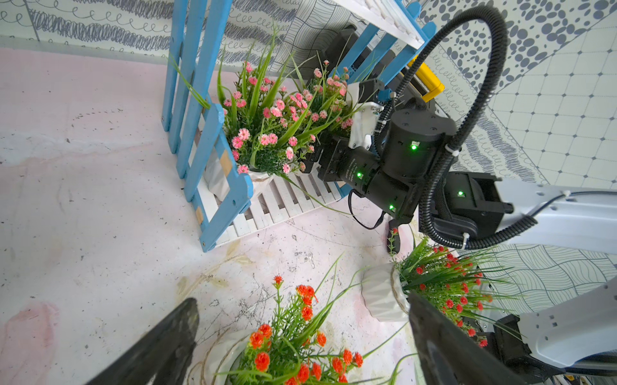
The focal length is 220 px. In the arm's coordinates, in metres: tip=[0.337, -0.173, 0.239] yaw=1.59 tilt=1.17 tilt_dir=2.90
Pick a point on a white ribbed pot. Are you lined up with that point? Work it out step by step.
White ribbed pot: pixel (386, 303)
Where the gripper would land if lowered straight down: (207, 338)
Gap right in the picture ≈ 0.264 m
Gap up in the picture ≈ 0.048 m
Picture right, in the arm's axes = (cos(yaw), sin(yaw)) = (cos(1.59), sin(1.59)) = (-0.019, 1.000)
Picture up, in the arm's axes = (-sin(yaw), cos(yaw)) = (-1.000, -0.019)
Move = gap right × picture right + gap up × picture up = 0.264 × (-0.019, 1.000) + 0.048 × (-1.000, -0.019) = (-0.053, 0.263) m
Target = tip + move = (0.337, -0.173) + (-0.053, 0.263) = (0.284, 0.090) m
Distance to move = √((-0.053)² + 0.263²) = 0.268 m
Lined up (within 0.02 m)? 0.268 ≥ 0.02, so no
